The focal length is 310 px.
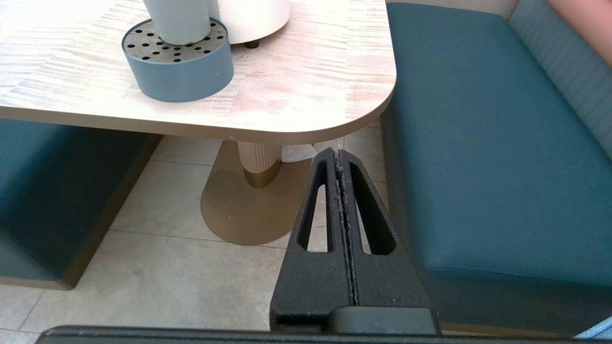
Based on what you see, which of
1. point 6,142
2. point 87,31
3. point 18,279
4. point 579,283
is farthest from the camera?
point 18,279

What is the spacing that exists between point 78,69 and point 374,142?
3.873 feet

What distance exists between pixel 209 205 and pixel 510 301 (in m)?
0.963

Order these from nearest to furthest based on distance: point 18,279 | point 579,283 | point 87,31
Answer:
1. point 87,31
2. point 579,283
3. point 18,279

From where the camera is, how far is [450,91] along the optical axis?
0.899m

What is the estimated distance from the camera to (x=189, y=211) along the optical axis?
1120 mm

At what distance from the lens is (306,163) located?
1.300 meters

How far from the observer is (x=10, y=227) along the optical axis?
2.182 ft

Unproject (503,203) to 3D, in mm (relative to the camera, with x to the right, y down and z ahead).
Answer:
(416, 65, 647)

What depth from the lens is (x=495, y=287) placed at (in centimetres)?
60.2

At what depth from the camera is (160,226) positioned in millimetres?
1077

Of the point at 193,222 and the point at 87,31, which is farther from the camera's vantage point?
the point at 193,222

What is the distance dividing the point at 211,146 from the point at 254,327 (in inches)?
29.82

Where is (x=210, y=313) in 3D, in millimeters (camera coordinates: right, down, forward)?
(-293, 419, 913)

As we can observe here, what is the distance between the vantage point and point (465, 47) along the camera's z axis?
41.91 inches

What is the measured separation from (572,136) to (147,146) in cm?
140.3

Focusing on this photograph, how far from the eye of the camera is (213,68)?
35.3cm

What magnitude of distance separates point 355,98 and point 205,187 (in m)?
0.963

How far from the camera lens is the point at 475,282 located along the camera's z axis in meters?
0.593

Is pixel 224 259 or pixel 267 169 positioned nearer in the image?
pixel 224 259

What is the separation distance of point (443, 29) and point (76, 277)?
151.0 centimetres

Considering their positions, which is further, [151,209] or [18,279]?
[151,209]

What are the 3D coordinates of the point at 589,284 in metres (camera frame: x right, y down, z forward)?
(0.524, 0.208, 0.564)
